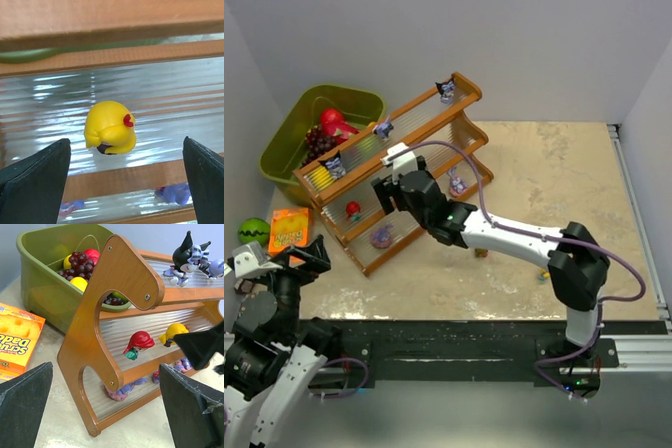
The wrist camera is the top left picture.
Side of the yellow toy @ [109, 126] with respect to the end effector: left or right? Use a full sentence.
To center on the yellow toy @ [109, 126], the arm must translate left.
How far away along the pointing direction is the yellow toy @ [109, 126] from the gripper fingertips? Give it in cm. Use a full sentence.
Looking down the gripper's axis, the fingertips are behind the yellow toy @ [109, 126] by 0.7 centimetres.
